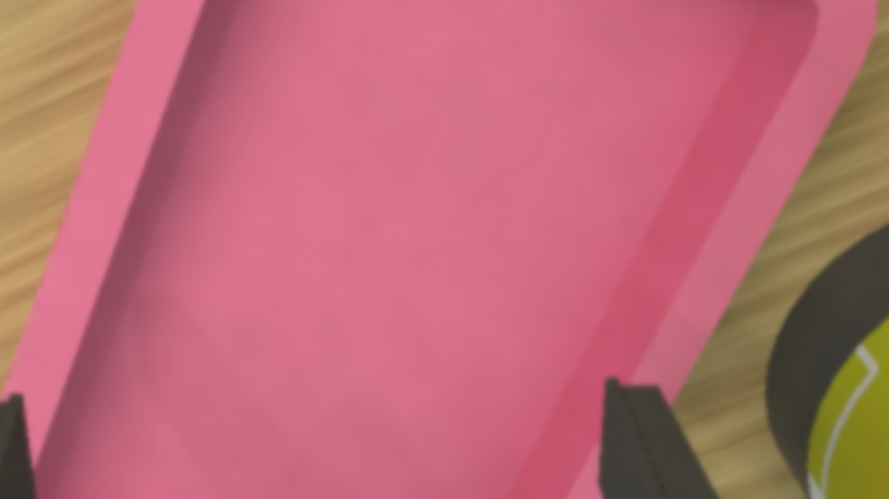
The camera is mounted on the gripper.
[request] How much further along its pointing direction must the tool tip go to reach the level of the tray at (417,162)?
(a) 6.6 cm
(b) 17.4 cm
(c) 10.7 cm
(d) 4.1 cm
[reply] (d)
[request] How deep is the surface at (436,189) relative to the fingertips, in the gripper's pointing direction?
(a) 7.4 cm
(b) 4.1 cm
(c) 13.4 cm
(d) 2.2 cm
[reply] (b)
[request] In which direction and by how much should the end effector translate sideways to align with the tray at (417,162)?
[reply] Right by 1.3 cm.
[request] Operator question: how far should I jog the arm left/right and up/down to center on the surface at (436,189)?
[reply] Right by 1.6 cm / up by 0.6 cm.
